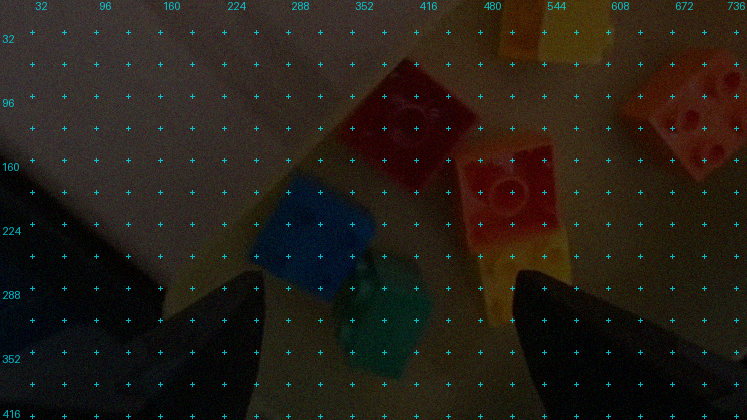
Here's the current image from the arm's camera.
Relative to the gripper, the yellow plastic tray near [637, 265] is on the right.
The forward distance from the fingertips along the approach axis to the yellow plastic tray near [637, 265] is 8.3 centimeters.
